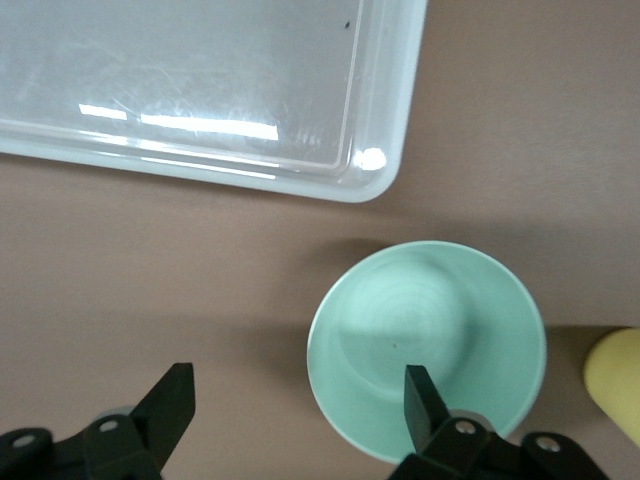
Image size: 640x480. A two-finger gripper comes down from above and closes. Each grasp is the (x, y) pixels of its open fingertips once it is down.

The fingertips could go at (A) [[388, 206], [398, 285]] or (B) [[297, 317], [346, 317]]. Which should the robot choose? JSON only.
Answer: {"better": "B", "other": "blocked"}

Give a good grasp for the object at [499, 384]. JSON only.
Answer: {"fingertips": [[461, 298], [516, 264]]}

